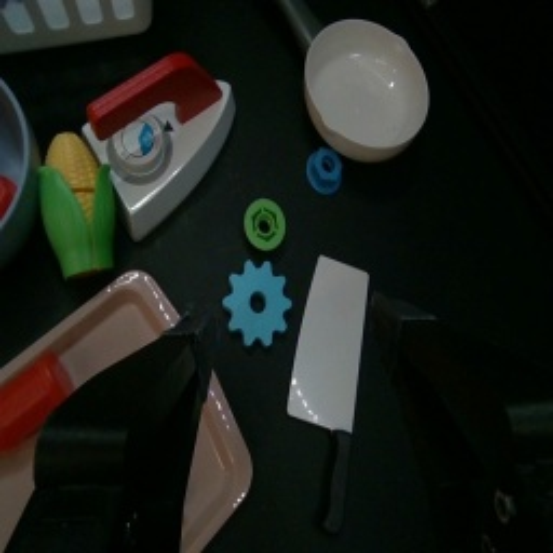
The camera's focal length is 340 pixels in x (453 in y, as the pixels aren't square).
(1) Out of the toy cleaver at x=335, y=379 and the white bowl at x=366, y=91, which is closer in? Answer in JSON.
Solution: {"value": "toy cleaver"}
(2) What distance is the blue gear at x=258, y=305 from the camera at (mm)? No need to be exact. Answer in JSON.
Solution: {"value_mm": 267}
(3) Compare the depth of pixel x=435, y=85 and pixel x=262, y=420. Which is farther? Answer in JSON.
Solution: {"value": "pixel x=435, y=85"}
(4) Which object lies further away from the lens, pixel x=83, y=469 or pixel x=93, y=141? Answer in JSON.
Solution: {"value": "pixel x=93, y=141"}
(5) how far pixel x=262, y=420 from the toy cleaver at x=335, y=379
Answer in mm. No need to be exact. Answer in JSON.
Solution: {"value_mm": 62}
